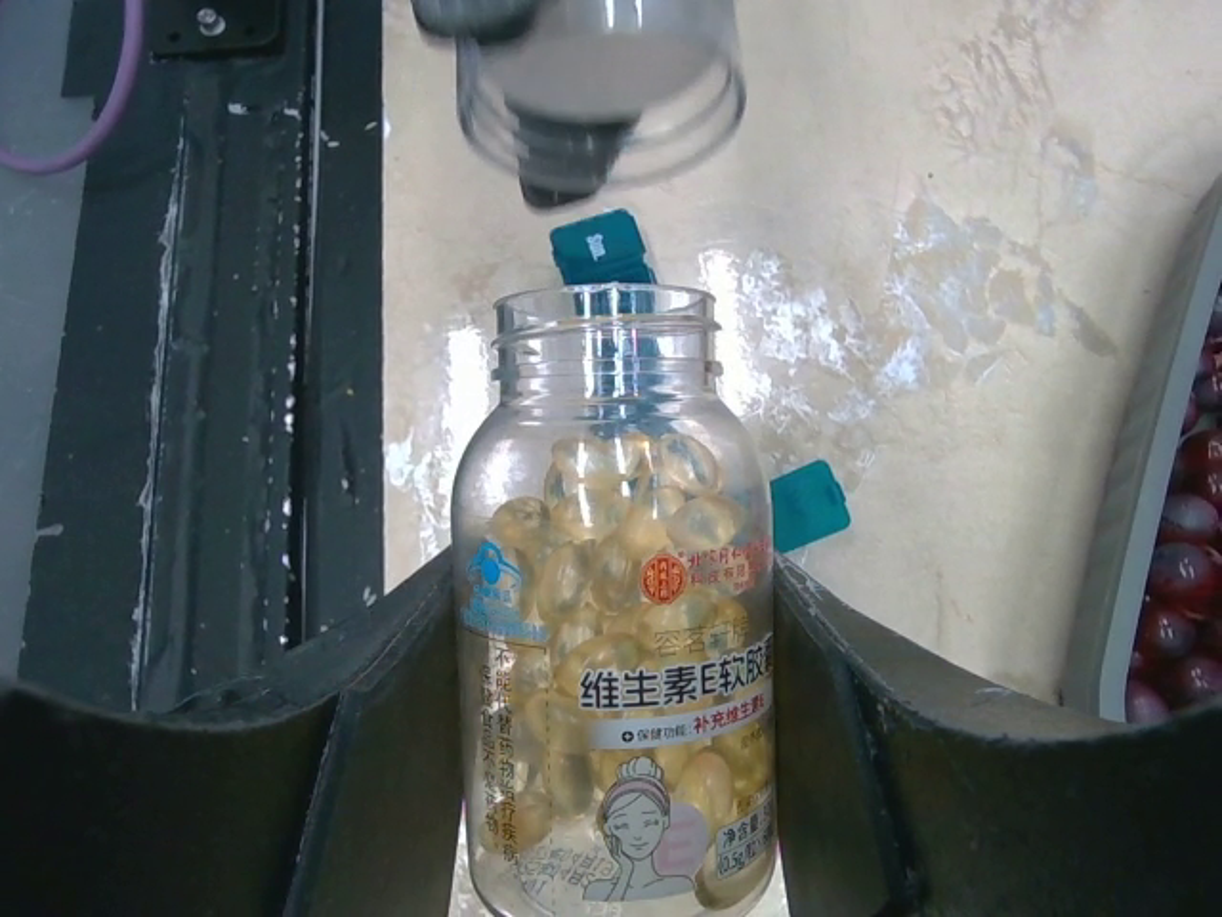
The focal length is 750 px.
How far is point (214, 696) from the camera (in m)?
0.075
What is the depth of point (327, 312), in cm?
36.1
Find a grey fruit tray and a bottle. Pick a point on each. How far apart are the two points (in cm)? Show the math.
Grey fruit tray: pixel (1121, 545), depth: about 26.4 cm
Bottle: pixel (613, 511), depth: about 10.1 cm
Difference in the image plane: about 17.9 cm
Depth difference = 26.4 - 10.1 = 16.3 cm
Total distance = sqrt(difference in the image plane^2 + depth difference^2) = sqrt(17.9^2 + 16.3^2) = 24.2 cm
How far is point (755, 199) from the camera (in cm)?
37.0
